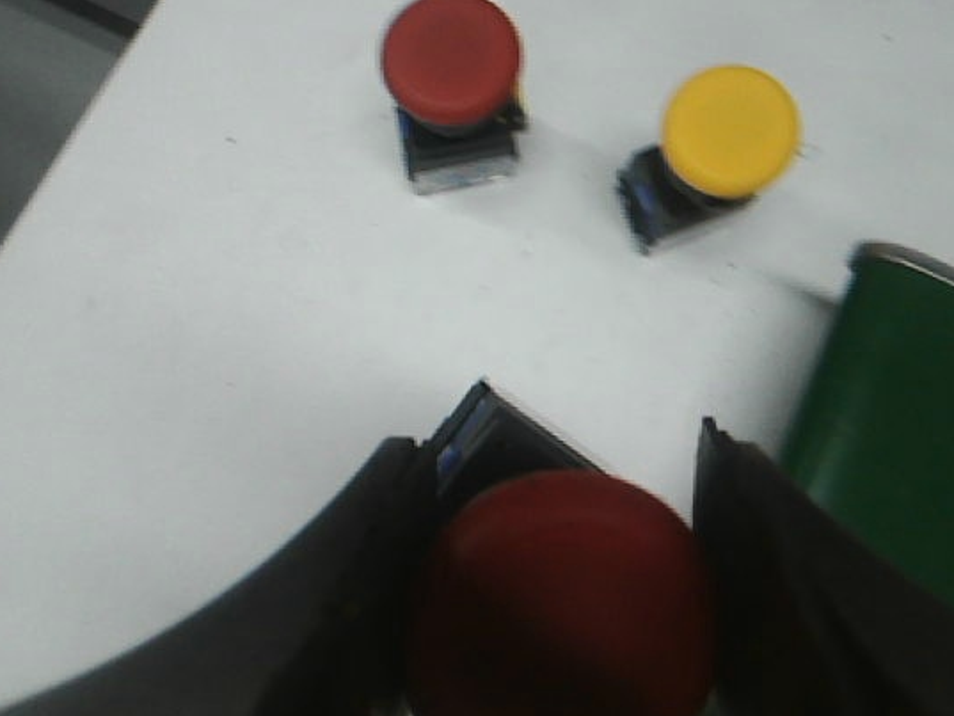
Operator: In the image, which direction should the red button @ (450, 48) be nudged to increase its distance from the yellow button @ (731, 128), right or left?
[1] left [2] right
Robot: 1
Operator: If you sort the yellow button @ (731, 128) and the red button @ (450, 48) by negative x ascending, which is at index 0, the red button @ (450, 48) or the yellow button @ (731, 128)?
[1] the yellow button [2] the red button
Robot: 1
